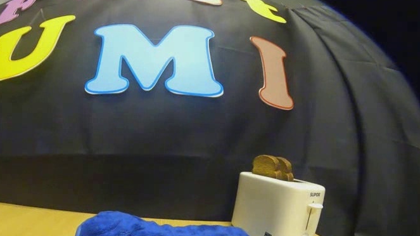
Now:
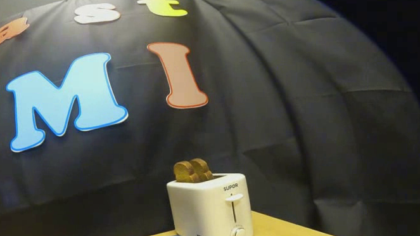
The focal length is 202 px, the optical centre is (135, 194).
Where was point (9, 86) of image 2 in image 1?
[98, 31]
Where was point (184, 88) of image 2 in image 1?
[276, 87]
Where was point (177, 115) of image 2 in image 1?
[262, 110]
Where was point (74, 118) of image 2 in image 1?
[166, 78]
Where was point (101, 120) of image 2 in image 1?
[194, 88]
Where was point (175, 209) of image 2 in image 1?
[240, 201]
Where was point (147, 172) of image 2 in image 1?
[225, 154]
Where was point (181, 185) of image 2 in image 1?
[263, 178]
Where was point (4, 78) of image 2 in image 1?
[93, 23]
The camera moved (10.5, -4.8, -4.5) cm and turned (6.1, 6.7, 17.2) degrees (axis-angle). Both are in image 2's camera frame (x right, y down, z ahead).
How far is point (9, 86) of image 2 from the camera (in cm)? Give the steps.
Match in image 1: (98, 31)
Lens distortion: too large to triangulate
Depth ≈ 50.0 cm
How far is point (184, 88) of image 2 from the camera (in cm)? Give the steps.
Match in image 1: (276, 87)
Lens distortion: too large to triangulate
Depth ≈ 58.1 cm
